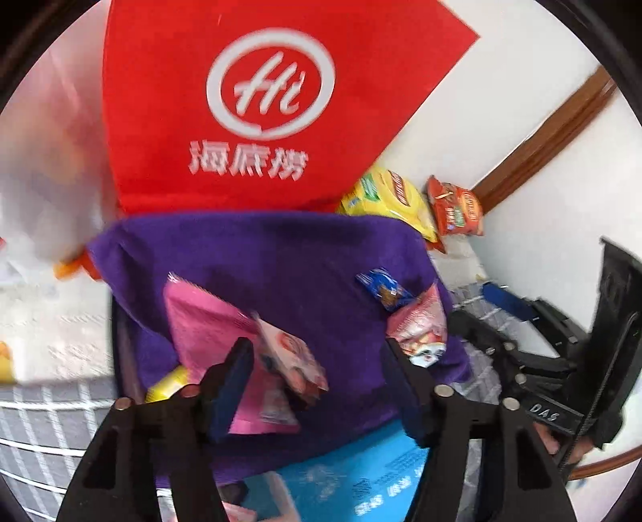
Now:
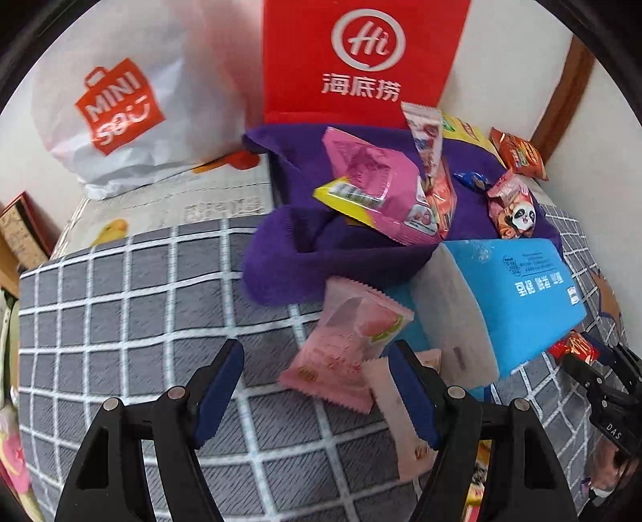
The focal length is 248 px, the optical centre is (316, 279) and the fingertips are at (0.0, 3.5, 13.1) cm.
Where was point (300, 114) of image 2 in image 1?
[163, 198]
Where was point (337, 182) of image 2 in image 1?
[170, 382]
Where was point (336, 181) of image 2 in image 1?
[169, 378]
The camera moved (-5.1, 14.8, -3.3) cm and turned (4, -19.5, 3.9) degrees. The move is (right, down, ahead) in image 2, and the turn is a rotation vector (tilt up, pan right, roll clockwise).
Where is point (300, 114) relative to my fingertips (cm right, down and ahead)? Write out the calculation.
Match in image 1: (163, 198)
Lens distortion: too large to triangulate
Depth by eye ≈ 24.7 cm
Right of the camera ≈ -1.9 cm
Down from the camera ≈ -19.7 cm
From the fingertips = (right, down, depth) - fingertips = (-1.9, -19.7, 24.7) - (0.0, 3.5, 13.1) = (-1.9, -23.2, 11.6) cm
Would closing now pinch that exact spot? no
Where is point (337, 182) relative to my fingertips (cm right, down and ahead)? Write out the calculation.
Match in image 1: (170, 382)
Lens distortion: too large to triangulate
Depth by eye ≈ 17.2 cm
Right of the camera ≈ 1.5 cm
Down from the camera ≈ -7.1 cm
From the fingertips = (right, down, depth) - fingertips = (1.5, -7.1, 17.2) - (0.0, 3.5, 13.1) = (1.5, -10.6, 4.1) cm
Would closing now pinch that exact spot? no
